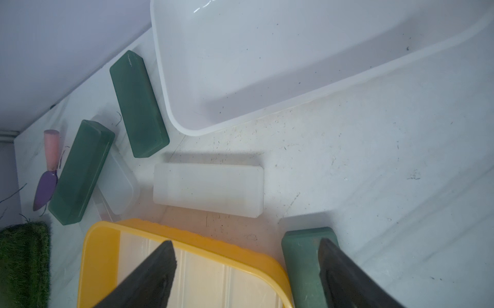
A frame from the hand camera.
For the purple trowel at x=47, y=184 to come early in a sideways sweep across the picture, which side should the sweep start on, right or left?
Answer: left
Which half of the frame is the worse place to drop a tool that must not touch the purple trowel at x=47, y=184, left or right?
Answer: left
